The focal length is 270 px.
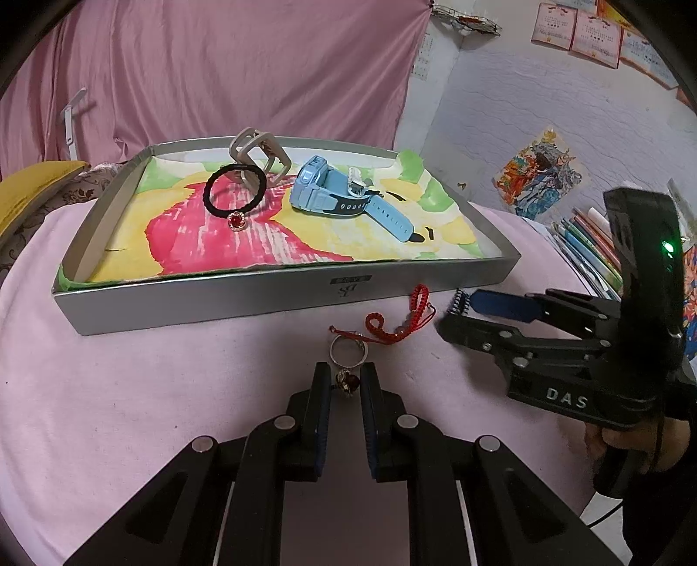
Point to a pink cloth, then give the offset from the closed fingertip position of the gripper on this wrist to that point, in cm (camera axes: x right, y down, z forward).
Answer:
(130, 413), offset (-9.9, 1.6, -4.3)

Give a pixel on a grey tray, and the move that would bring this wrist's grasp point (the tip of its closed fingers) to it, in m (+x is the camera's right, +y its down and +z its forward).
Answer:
(282,301), offset (-0.032, -0.036, 0.008)

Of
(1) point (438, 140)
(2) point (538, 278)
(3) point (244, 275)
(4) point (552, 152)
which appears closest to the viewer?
(3) point (244, 275)

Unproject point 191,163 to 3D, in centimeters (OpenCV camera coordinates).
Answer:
(-18.0, -16.5, 24.5)

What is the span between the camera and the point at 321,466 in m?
0.069

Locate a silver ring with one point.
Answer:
[348,347]

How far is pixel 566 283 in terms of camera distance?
298 millimetres

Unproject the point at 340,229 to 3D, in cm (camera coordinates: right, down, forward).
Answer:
(-0.4, -6.1, 21.5)

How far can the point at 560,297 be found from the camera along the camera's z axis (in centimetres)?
15.7

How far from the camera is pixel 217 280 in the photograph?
0.356ft

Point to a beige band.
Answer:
(262,147)

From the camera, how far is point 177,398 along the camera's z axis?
0.331 feet

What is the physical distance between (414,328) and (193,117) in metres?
1.195

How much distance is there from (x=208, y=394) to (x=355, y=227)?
0.568 feet

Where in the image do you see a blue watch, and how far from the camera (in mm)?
(336, 196), 201 mm

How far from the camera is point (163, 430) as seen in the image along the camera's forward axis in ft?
0.292

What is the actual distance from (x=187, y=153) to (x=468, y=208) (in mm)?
335

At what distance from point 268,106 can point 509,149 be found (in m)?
0.989

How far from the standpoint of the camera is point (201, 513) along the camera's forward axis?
0.042 meters

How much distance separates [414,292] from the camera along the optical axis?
17.2 cm

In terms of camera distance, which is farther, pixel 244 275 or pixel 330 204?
pixel 330 204

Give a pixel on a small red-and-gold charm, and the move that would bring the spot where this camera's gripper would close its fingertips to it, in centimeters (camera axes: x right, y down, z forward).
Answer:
(348,380), offset (0.2, 0.2, -0.5)
